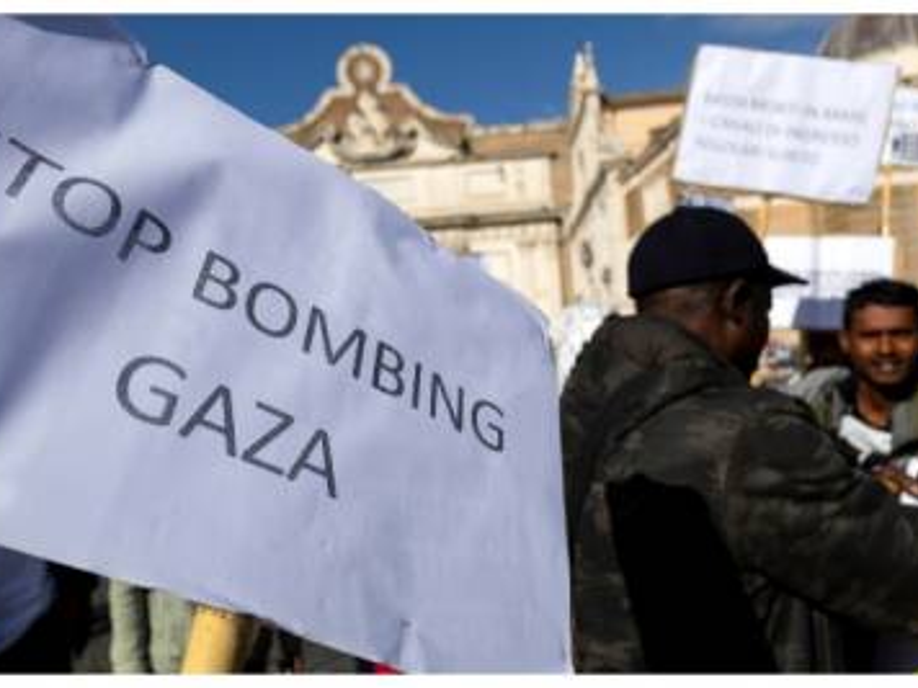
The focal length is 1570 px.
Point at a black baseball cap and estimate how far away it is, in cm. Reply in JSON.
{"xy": [700, 253], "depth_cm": 250.6}
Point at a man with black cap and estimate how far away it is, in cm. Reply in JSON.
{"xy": [743, 490], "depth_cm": 227.0}
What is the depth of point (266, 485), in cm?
183.0
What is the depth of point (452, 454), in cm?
201.5
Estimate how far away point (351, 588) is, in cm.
184.5
